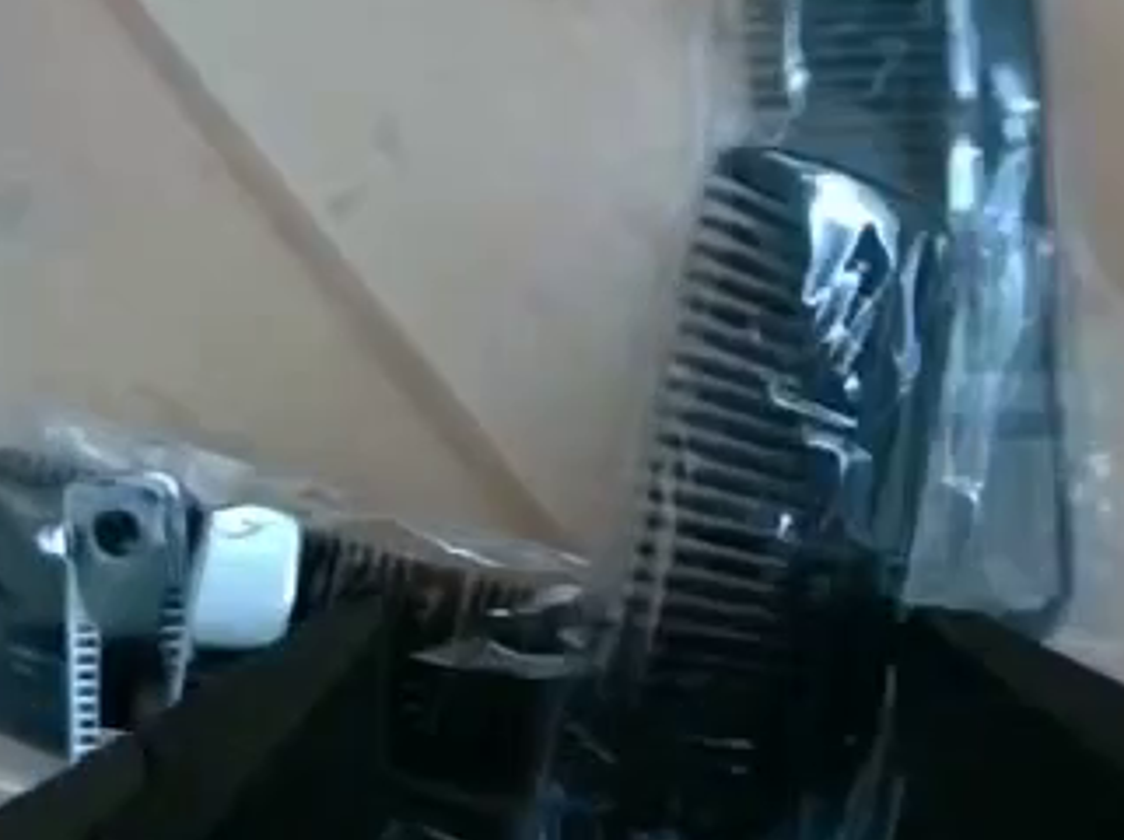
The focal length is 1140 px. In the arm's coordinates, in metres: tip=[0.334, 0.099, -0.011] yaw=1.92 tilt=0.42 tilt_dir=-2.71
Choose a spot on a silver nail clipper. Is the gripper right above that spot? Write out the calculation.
Silver nail clipper: at (117, 582)
Where the gripper would land: (645, 639)
Error right in the image ≈ -0.050 m
Error up in the image ≈ 0.005 m
Image right, in the arm's axes = (cos(yaw), sin(yaw)) = (cos(1.92), sin(1.92)) = (-0.342, 0.940)
Image up, in the arm's axes = (-sin(yaw), cos(yaw)) = (-0.940, -0.342)
Move = error right · image right + error up · image up = -0.050 · (-0.342, 0.940) + 0.005 · (-0.940, -0.342) = (0.012, -0.049) m
Target = tip + move = (0.334, 0.099) + (0.012, -0.049) = (0.346, 0.050) m
Length of the move = √(0.012² + (-0.049)²) = 0.050 m
Lined up (within 0.02 m)? 0.050 ≥ 0.02, so no
